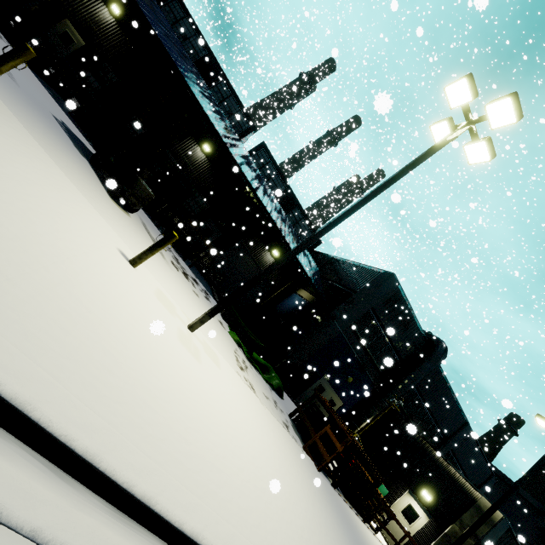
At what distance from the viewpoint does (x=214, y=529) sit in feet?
8.87

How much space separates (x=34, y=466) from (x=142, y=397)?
1297 mm

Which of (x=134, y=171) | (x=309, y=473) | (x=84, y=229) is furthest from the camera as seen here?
(x=134, y=171)

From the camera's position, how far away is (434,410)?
71.0ft

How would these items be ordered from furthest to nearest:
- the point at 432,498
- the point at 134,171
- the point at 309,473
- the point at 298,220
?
1. the point at 298,220
2. the point at 432,498
3. the point at 134,171
4. the point at 309,473

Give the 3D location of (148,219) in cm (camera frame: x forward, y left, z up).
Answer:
(1388, 631, 271)

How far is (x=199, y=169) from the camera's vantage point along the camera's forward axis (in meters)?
20.1

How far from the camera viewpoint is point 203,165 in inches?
794

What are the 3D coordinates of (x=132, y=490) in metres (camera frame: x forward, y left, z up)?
(2.21, 1.14, -1.78)

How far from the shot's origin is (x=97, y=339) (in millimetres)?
3125

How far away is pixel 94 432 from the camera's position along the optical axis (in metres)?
2.20

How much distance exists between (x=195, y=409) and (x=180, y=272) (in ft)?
28.0

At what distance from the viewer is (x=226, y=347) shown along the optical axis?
1006 centimetres

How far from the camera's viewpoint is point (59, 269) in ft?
11.0

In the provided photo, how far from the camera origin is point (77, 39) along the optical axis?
663 inches

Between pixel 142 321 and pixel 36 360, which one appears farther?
pixel 142 321

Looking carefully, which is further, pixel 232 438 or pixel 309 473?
pixel 309 473

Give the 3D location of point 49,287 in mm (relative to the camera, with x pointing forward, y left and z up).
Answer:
(2977, 2432, -163)

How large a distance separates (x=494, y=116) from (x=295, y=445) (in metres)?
11.1

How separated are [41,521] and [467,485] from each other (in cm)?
1899

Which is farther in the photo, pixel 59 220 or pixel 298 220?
pixel 298 220

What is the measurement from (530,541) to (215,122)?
190 ft

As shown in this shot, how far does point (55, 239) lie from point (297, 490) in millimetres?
6721
